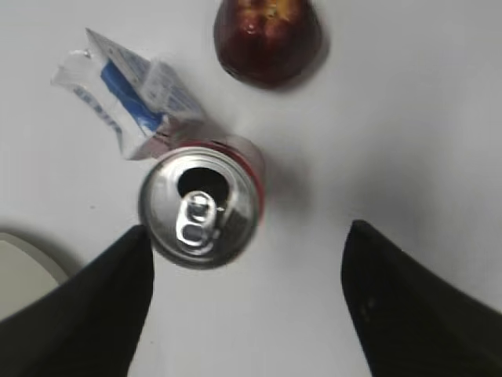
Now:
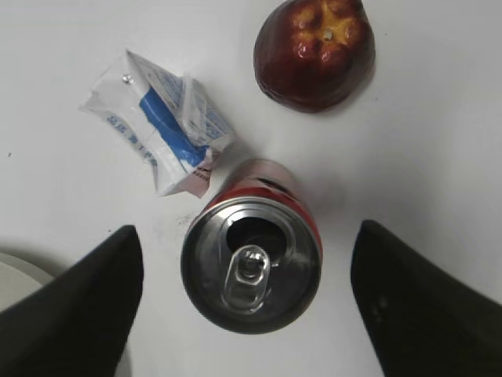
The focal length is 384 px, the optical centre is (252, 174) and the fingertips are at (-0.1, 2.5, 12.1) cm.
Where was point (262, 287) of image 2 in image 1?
[209, 227]
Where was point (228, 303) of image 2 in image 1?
[180, 242]
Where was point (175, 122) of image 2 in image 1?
[133, 92]
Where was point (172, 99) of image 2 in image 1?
[135, 74]
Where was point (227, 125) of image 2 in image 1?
[197, 104]
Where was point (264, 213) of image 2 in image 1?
[210, 164]
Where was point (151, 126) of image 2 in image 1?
[113, 95]
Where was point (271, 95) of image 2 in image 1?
[232, 73]
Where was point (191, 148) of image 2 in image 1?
[149, 114]
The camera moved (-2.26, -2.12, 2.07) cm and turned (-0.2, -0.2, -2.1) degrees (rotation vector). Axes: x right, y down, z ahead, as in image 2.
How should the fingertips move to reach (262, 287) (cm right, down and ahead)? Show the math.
Match in image 1: (209, 227)
Lens distortion: small
Corrected for the turn = (209, 227) rotated by (0.2, 0.2, 2.1) degrees = (208, 224)
Disparity in y = 224 - 287 = -63 px
Pixels from centre = 224 - 174 = 50 px
Depth = (focal length * move down - pixels from centre * move ahead) / disparity = (384 * (-2.12) - 50 * 2.07) / (-63) = (-814.08 - 103.5) / (-63) = -917.58 / (-63) = 14.6 cm
Right of the camera = (x - centre x) * depth / focal length = (262 - 252) * 14.6 / 384 = 0.4 cm
Down from the camera = (y - centre y) * depth / focal length = (287 - 174) * 14.6 / 384 = 4.3 cm
From the fingertips = (right, down, depth) - fingertips = (0.4, 4.3, 14.6) - (-0.1, 2.5, 12.1) = (0.5, 1.8, 2.5) cm
Would the fingertips close on that exact spot? no
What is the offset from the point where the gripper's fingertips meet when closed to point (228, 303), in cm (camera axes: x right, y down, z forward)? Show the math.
Match in image 1: (180, 242)
Lens distortion: small
Corrected for the turn = (180, 242) rotated by (0.2, 0.2, 2.1) degrees = (179, 238)
Disparity in y = 238 - 303 = -65 px
Pixels from centre = 238 - 174 = 64 px
Depth = (focal length * move down - pixels from centre * move ahead) / disparity = (384 * (-2.12) - 64 * 2.07) / (-65) = (-814.08 - 132.48) / (-65) = -946.56 / (-65) = 14.6 cm
Right of the camera = (x - centre x) * depth / focal length = (228 - 252) * 14.6 / 384 = -0.9 cm
Down from the camera = (y - centre y) * depth / focal length = (303 - 174) * 14.6 / 384 = 4.9 cm
From the fingertips = (right, down, depth) - fingertips = (-0.9, 4.9, 14.6) - (-0.1, 2.5, 12.1) = (-0.8, 2.4, 2.5) cm
Would the fingertips close on that exact spot? no
